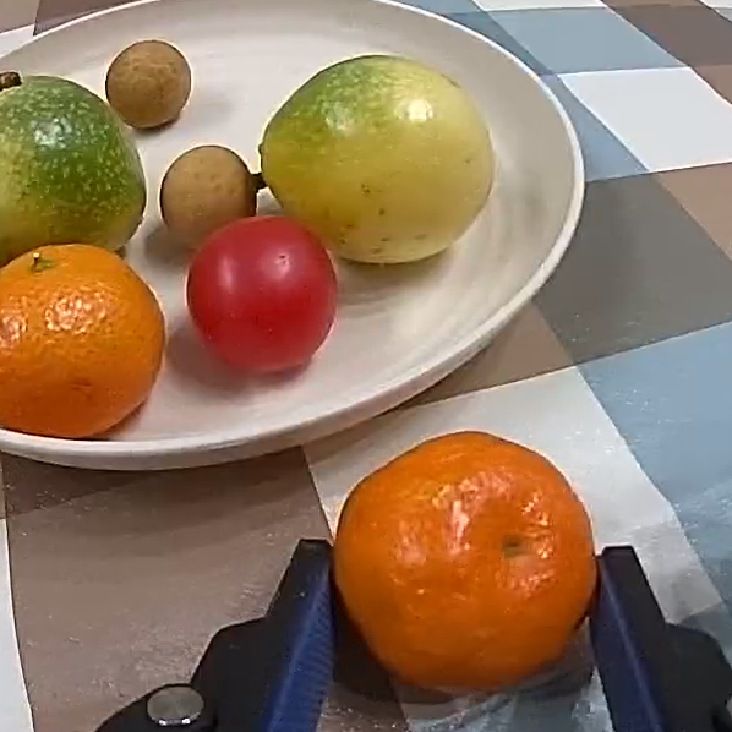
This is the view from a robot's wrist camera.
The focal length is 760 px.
Is it the white plate or the small brownish fruit seen at (148, 83) that's farther from the camera?
Answer:
Between the white plate and the small brownish fruit seen at (148, 83), the object deeper in the scene is the small brownish fruit.
Planning a pinch grasp on the tangerine seen at (468, 542): how wide is it?
Answer:
The estimated width of the tangerine seen at (468, 542) is 4.4 cm.
How much distance separates the camera from the tangerine seen at (468, 542)?
Answer:
Relative to the camera, the tangerine seen at (468, 542) sits at a depth of 11.9 cm.
